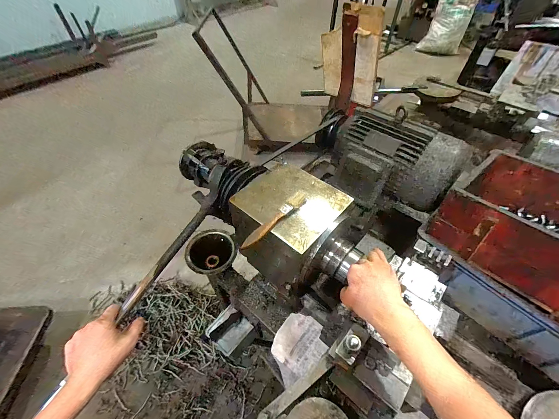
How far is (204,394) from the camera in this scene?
3.615 feet

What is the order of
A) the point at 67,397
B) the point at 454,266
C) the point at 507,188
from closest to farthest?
the point at 67,397
the point at 454,266
the point at 507,188

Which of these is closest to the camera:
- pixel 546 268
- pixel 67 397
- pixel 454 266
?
pixel 67 397

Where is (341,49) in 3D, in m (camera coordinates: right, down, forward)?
(0.192, -0.499, 0.793)

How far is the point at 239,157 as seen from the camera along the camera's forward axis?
2.231m

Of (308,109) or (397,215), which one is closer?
(397,215)

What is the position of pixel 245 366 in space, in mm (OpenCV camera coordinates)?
(-153, 710, 1150)

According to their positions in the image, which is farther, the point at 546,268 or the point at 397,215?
the point at 397,215

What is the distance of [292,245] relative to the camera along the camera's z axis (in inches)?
15.62

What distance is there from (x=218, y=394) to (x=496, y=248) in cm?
116.3

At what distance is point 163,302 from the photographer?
1222mm

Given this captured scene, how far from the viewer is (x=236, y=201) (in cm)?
45.9

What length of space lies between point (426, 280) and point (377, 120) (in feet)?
1.318

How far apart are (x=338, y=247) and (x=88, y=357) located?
0.409 metres

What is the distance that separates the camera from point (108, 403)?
3.458 feet

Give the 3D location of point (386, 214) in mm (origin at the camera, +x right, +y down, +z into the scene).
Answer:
(471, 20, 1120)

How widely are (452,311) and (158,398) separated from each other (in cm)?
121.6

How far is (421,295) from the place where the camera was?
1.615ft

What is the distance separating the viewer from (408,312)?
328mm

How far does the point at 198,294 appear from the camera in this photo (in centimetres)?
130.9

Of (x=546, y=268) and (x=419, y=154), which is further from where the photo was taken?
(x=419, y=154)

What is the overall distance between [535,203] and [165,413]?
57.55 inches

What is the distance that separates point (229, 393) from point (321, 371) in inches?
36.91
